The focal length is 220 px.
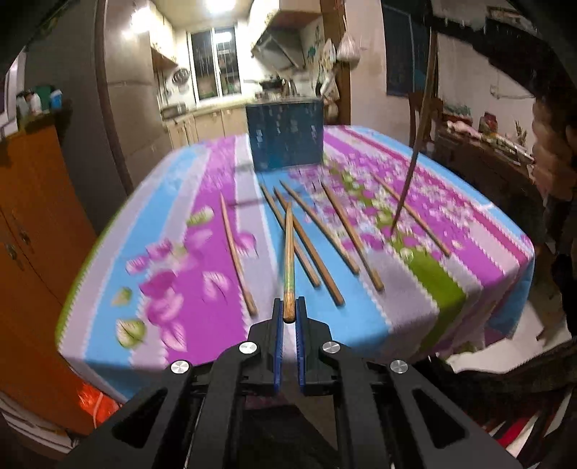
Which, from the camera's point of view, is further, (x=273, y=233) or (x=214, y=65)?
(x=214, y=65)

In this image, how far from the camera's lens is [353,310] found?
18.2cm

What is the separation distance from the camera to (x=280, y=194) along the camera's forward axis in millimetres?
339

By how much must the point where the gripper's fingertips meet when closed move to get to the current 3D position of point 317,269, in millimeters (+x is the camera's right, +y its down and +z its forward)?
(30, -11, 92)

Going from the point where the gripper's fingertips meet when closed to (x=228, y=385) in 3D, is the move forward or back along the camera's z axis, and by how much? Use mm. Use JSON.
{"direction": "back", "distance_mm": 78}

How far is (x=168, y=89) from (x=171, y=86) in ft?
0.217

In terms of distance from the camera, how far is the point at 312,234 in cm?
26.4

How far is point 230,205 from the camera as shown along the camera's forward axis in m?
0.331

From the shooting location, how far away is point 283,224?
0.280 metres

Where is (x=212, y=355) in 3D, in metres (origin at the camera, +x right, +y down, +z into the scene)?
(-0.060, 0.088, 0.157)

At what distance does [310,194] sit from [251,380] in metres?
0.309

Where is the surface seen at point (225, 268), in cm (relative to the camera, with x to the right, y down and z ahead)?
(-6.6, 2.4, 23.1)

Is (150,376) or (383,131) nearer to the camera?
(150,376)

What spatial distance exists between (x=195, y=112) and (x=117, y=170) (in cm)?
245.2

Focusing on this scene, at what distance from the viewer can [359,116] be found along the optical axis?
4.742ft

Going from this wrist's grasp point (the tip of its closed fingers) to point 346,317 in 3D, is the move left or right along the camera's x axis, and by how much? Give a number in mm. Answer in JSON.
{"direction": "right", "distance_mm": 50}

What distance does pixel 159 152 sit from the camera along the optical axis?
1.027 meters

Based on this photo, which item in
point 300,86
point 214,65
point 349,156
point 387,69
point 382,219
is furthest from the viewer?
point 214,65

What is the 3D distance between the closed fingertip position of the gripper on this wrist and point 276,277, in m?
0.088

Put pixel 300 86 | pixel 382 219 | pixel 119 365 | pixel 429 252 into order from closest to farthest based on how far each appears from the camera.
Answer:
pixel 119 365 < pixel 429 252 < pixel 382 219 < pixel 300 86

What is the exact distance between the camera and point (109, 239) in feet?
0.964

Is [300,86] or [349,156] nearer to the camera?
[349,156]

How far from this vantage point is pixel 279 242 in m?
0.258

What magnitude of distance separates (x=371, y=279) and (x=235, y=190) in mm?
272

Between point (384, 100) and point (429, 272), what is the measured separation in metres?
1.828

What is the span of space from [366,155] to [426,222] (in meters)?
0.288

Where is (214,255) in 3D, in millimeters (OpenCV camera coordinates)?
(-84, 12, 247)
